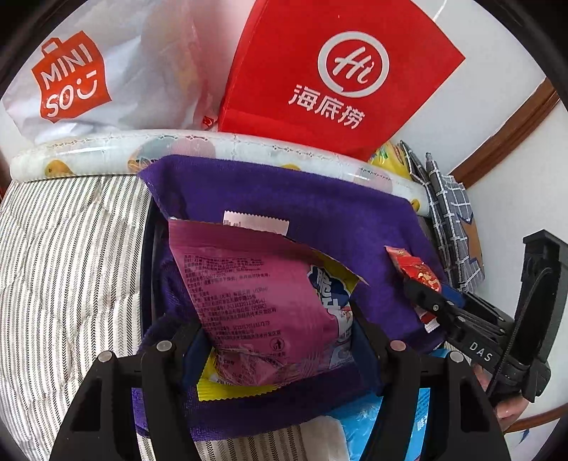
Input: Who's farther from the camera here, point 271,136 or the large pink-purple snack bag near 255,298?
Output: point 271,136
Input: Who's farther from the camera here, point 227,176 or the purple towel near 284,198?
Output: the purple towel near 284,198
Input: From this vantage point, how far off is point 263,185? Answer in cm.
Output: roughly 20.3 cm
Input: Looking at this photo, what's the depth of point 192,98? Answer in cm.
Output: roughly 18.3 cm
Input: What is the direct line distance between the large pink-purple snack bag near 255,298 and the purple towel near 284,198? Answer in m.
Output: roughly 0.149 m
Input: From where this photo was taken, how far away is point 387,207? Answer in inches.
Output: roughly 11.0 in
